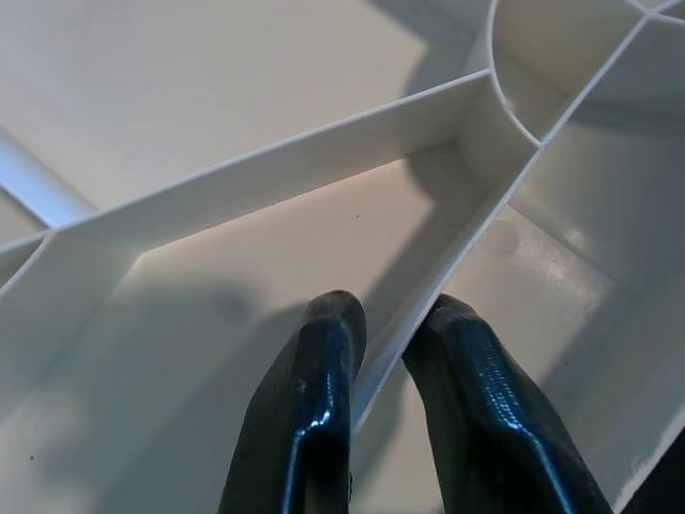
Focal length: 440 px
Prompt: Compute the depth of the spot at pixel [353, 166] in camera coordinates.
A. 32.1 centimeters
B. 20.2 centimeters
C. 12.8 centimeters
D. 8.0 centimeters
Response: C. 12.8 centimeters

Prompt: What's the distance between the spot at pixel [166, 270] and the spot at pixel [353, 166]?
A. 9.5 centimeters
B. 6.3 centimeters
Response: B. 6.3 centimeters

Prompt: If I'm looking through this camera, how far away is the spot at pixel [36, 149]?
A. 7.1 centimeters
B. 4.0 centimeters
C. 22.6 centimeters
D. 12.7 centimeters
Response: D. 12.7 centimeters

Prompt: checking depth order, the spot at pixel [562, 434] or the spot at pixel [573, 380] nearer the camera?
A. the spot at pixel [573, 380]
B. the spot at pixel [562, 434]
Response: B. the spot at pixel [562, 434]

